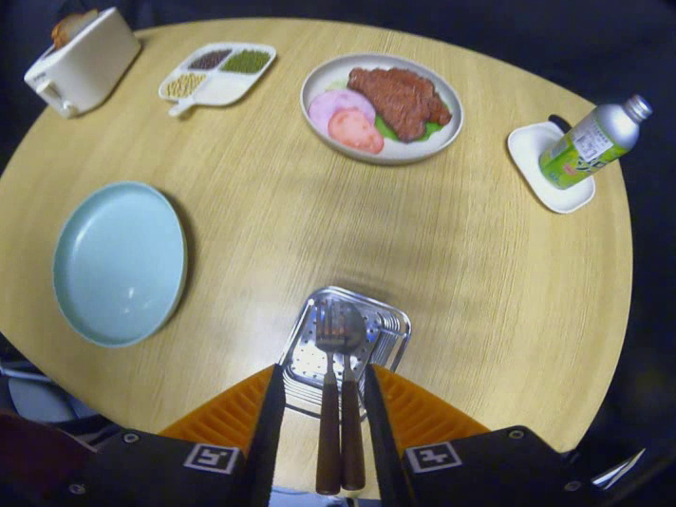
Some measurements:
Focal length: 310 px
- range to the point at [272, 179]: 0.329 metres
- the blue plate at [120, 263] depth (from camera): 0.297 metres
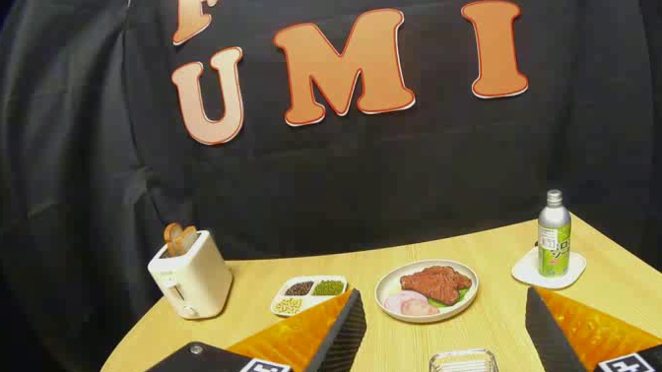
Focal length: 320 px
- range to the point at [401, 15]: 0.709 metres
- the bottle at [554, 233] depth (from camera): 0.430 metres
